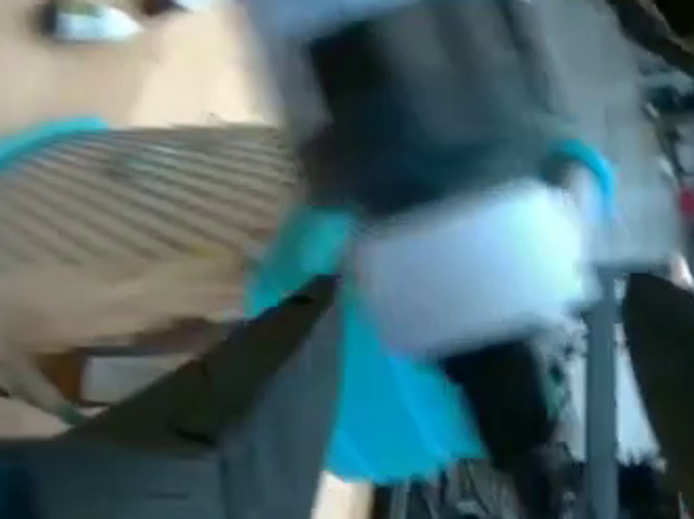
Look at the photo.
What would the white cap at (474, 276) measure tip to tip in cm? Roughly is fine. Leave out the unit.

3

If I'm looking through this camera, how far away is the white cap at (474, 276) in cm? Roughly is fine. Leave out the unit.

7

